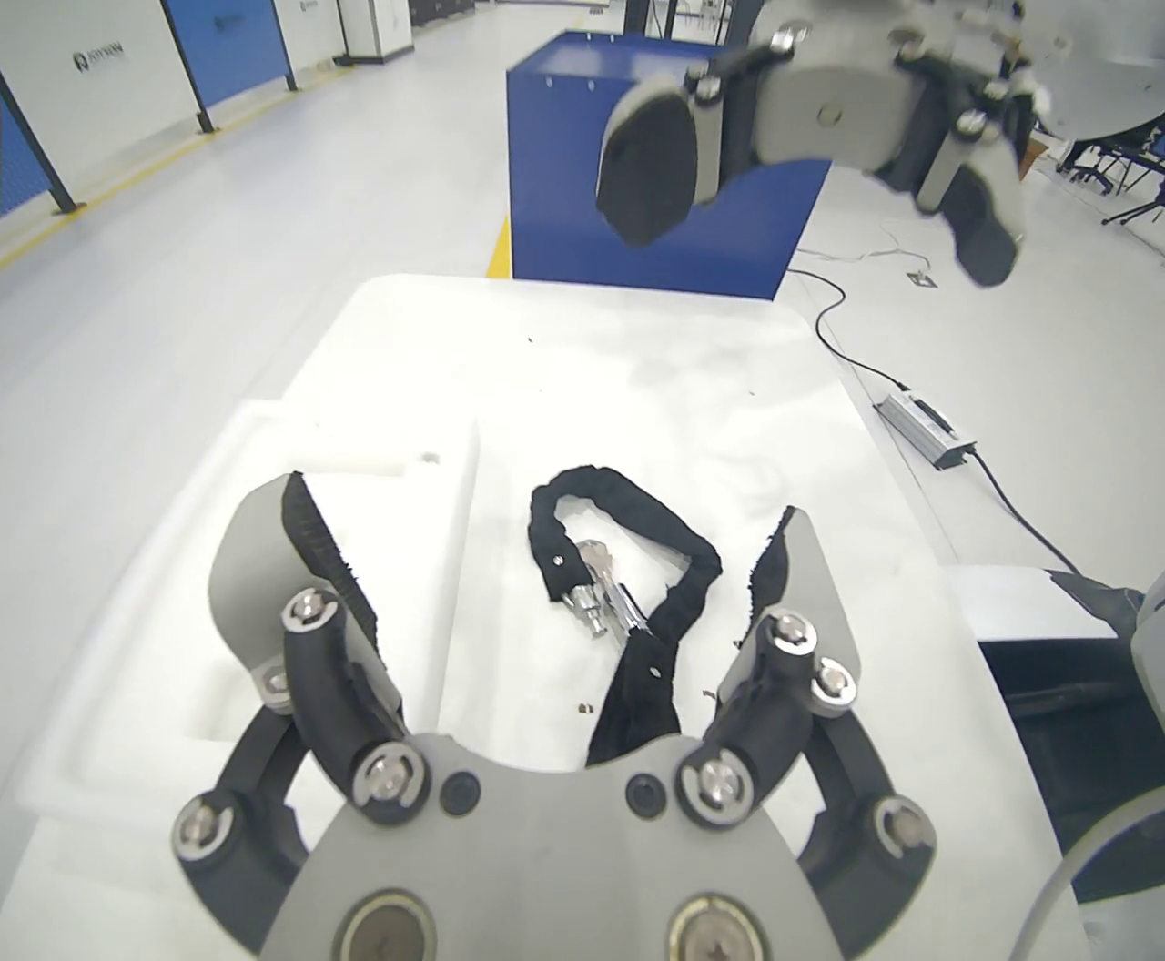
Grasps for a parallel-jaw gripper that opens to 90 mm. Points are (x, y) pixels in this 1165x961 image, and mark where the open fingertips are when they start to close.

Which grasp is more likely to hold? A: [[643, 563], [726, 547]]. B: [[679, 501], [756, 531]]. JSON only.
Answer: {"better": "A", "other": "misses"}

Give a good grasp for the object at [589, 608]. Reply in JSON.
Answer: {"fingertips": [[644, 573], [730, 615]]}

